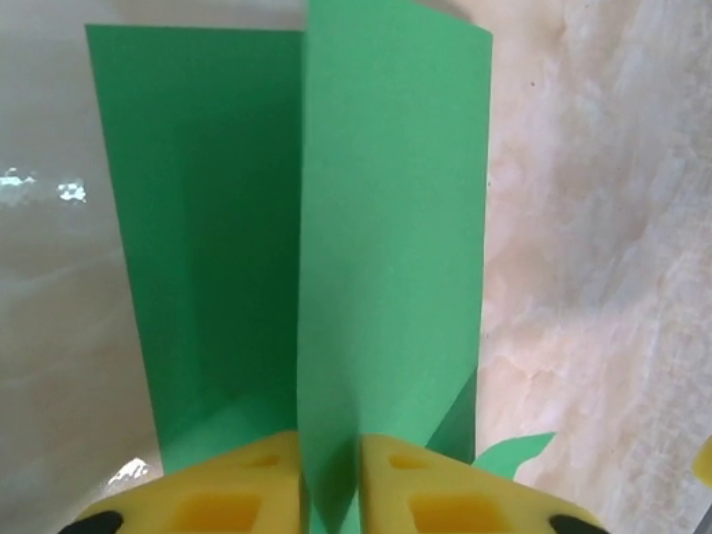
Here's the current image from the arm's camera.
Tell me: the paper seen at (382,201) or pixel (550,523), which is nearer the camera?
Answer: Out of the paper seen at (382,201) and pixel (550,523), closest to the camera is pixel (550,523).
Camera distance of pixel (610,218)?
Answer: From where the picture was taken, pixel (610,218) is about 22.2 centimetres away.
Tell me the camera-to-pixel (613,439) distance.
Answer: The camera is separated from pixel (613,439) by 27.6 centimetres.
